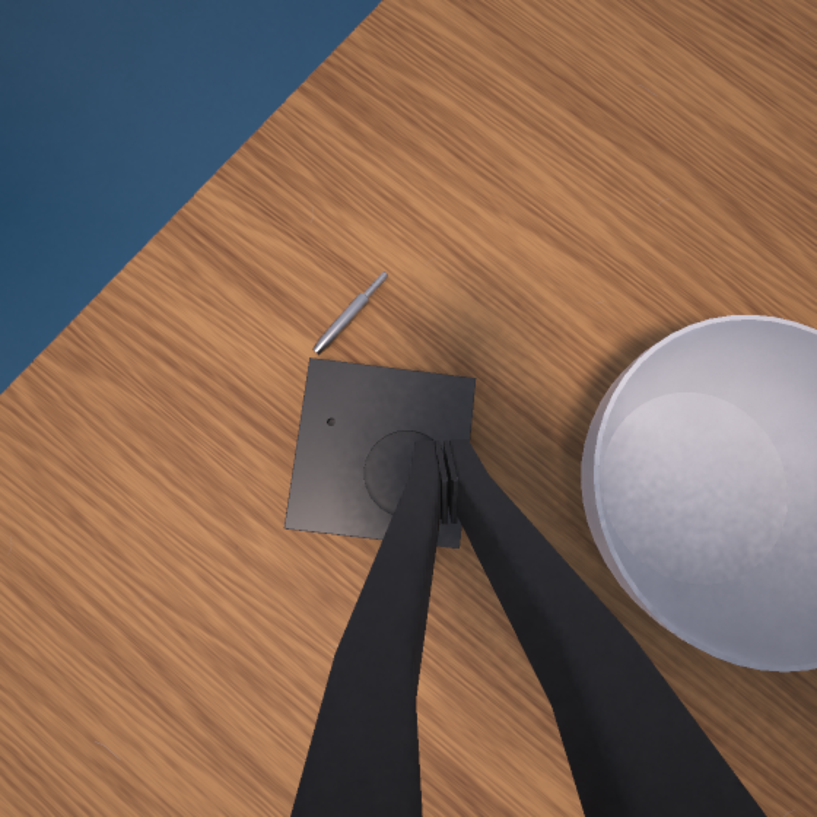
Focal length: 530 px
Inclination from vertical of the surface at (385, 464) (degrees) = 90
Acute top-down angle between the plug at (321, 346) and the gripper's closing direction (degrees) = 48
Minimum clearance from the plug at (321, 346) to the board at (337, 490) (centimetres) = 0.5
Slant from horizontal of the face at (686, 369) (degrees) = 54
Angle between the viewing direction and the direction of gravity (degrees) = 9
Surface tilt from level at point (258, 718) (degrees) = 0
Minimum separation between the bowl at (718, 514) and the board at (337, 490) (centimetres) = 5.3
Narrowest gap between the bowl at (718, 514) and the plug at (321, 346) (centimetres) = 12.9
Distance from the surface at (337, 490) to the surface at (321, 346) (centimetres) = 7.7
